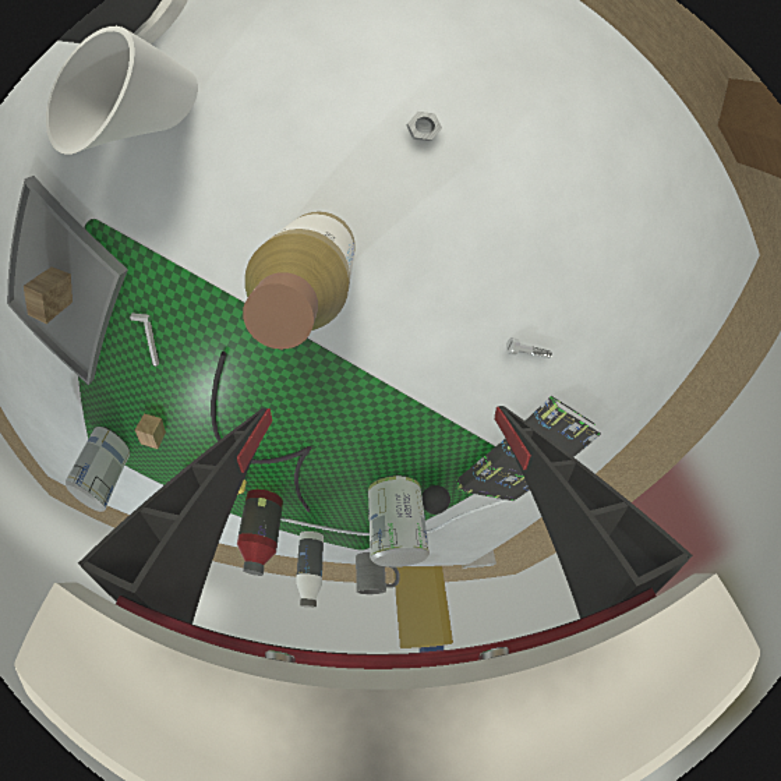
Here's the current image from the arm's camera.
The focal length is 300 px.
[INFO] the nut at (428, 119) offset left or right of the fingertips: 3.0 cm right
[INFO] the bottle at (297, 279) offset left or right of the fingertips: 3.4 cm left
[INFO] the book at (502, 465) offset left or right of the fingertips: 15.4 cm right
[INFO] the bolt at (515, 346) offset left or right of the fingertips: 11.8 cm right
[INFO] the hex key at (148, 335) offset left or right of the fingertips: 22.4 cm left
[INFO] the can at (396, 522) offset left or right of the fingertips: 1.4 cm right
